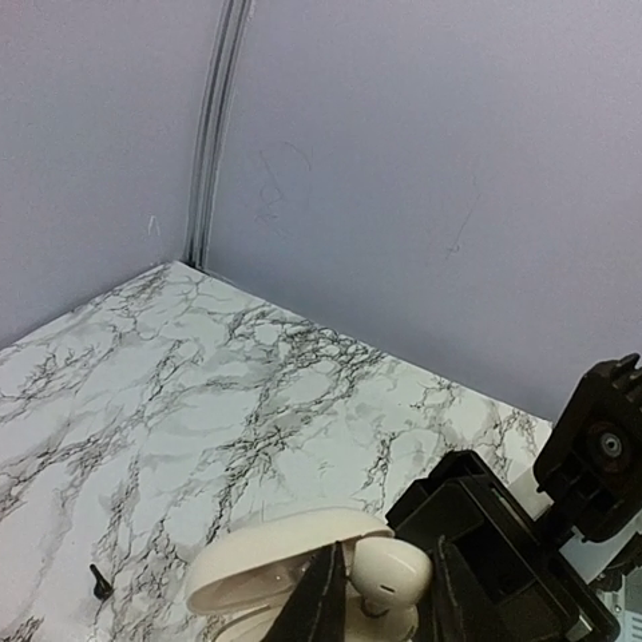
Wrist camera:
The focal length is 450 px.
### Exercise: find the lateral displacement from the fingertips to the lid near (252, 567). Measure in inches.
left 1.2 inches

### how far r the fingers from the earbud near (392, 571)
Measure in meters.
around 0.008 meters

